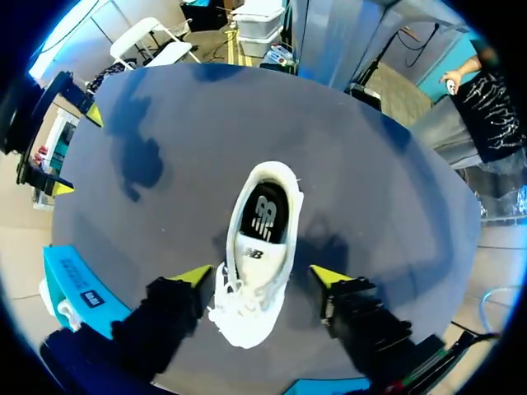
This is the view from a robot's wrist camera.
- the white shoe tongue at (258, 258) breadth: 0.052 m
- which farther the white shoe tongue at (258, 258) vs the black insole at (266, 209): the black insole
